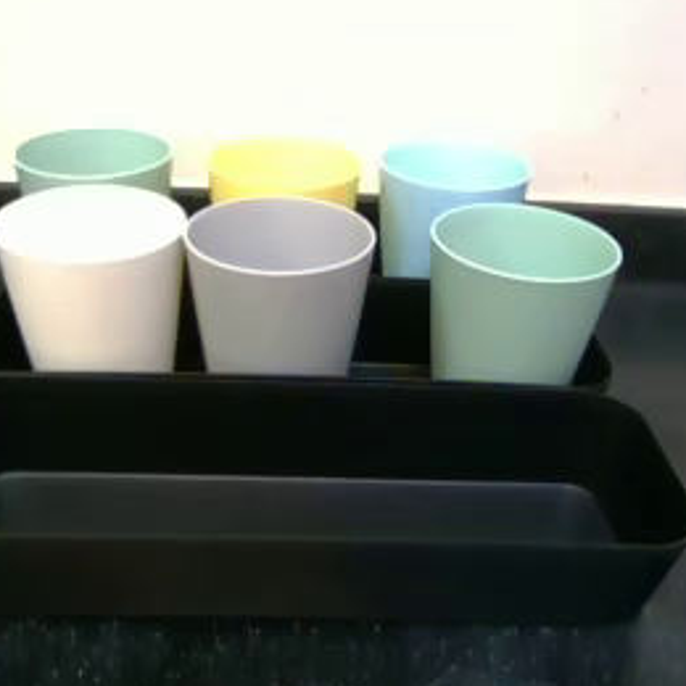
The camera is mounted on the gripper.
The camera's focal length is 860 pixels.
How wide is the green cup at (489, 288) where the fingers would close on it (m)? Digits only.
0.069

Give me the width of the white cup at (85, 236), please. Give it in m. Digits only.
0.068

